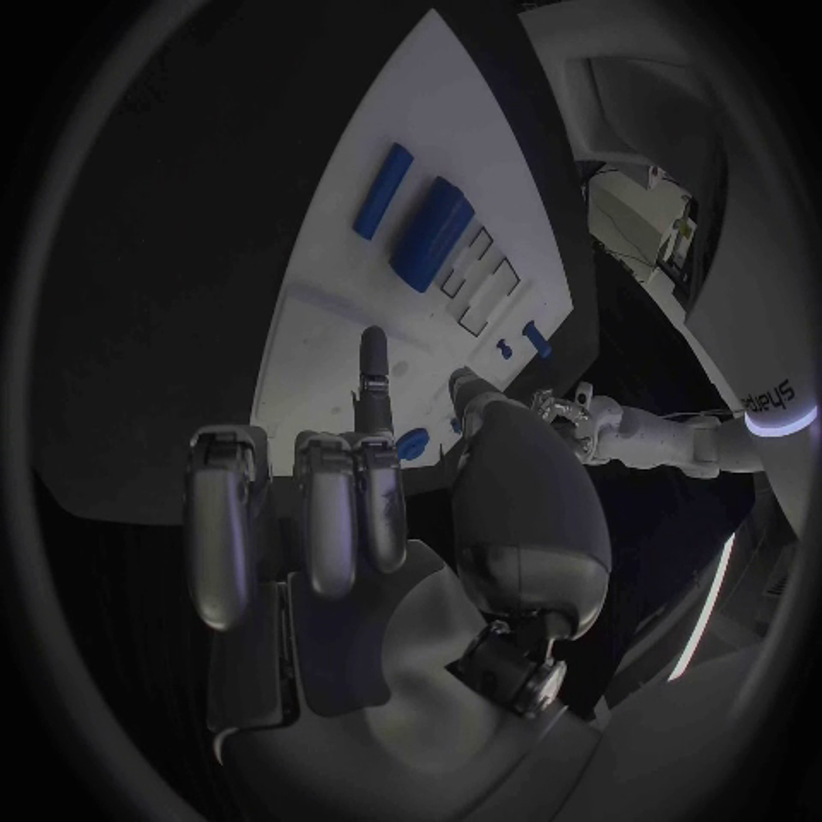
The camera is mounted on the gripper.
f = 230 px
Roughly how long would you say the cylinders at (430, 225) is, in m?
About 0.059 m.
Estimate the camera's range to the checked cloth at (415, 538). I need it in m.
The camera can't see the checked cloth from here.
